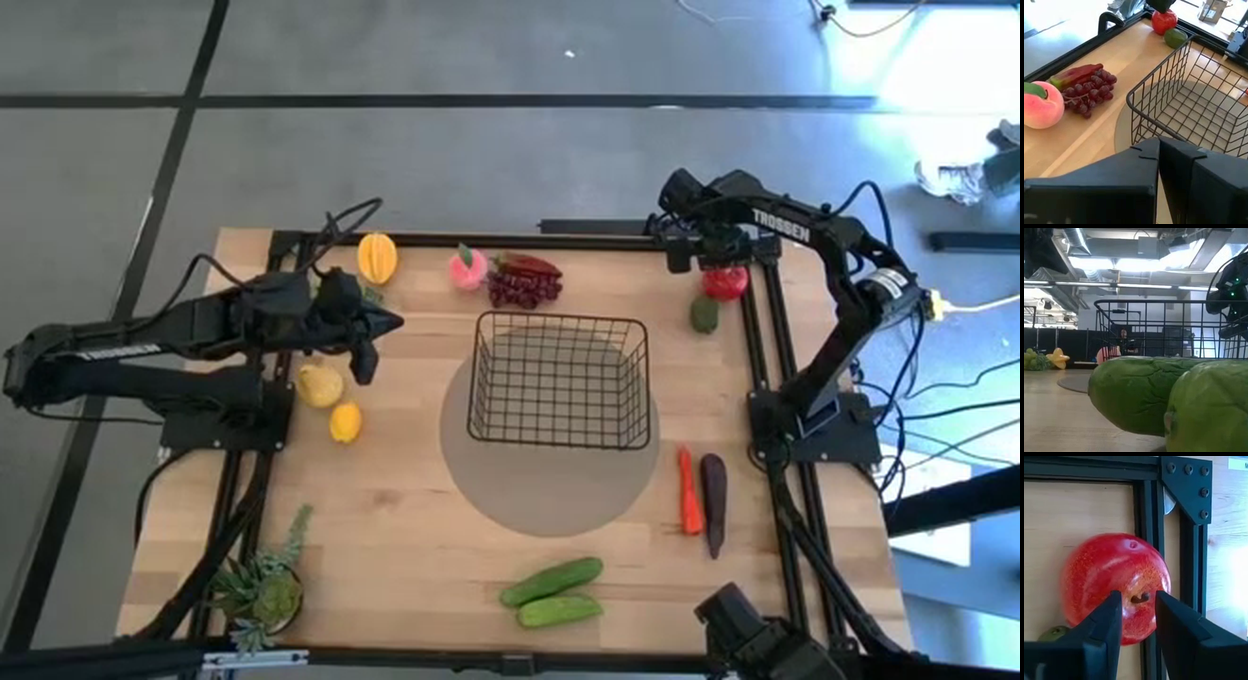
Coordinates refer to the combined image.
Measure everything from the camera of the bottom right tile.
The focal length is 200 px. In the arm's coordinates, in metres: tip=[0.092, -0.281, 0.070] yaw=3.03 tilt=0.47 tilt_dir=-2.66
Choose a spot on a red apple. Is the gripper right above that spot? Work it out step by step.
Red apple: at (1115, 585)
Spot straight below the gripper: (1124, 595)
Gap right in the image ≈ -0.005 m
Gap up in the image ≈ 0.006 m
Image right, in the arm's axes = (cos(yaw), sin(yaw)) = (cos(3.03), sin(3.03)) = (-0.994, 0.111)
Image up, in the arm's axes = (-sin(yaw), cos(yaw)) = (-0.111, -0.994)
Move = gap right · image right + gap up · image up = -0.005 · (-0.994, 0.111) + 0.006 · (-0.111, -0.994) = (0.004, -0.007) m
New position = tip + move = (0.092, -0.281) + (0.004, -0.007) = (0.096, -0.288) m
Distance to move = √(0.004² + (-0.007)²) = 0.008 m
Lined up (within 0.02 m)? 0.008 < 0.02, so yes
